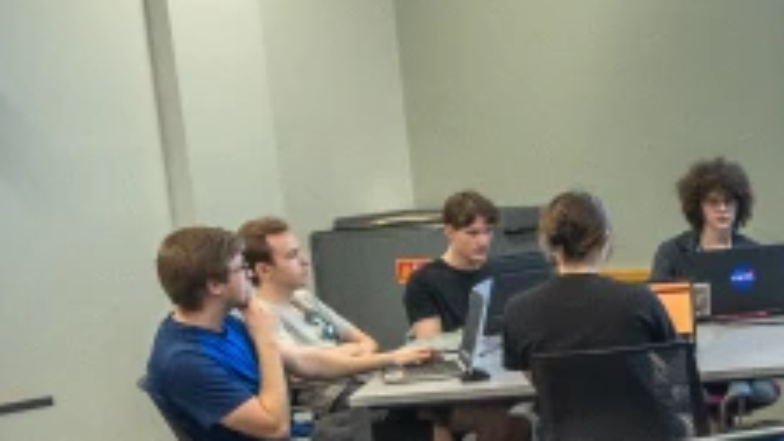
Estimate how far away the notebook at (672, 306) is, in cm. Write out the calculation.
Endpoints: (660, 283), (692, 337)
Real size: about 17.7 cm
Size in pixels = sqrt((692 - 660)^2 + (337 - 283)^2) = 63 px
Focal length: about 1950 px
Distance = focal length * real size / size in pixels = 1950 * 17.7 / 63 = 547.9 cm
